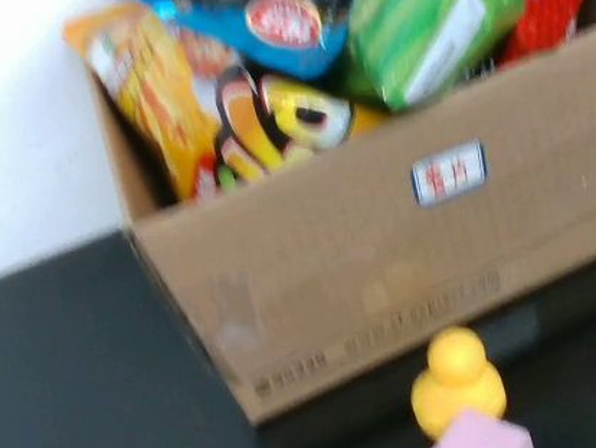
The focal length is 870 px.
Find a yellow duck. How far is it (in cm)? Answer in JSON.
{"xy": [461, 381], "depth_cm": 43.2}
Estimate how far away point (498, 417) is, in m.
0.448
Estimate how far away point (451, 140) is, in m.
0.411
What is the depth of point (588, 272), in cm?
51.4
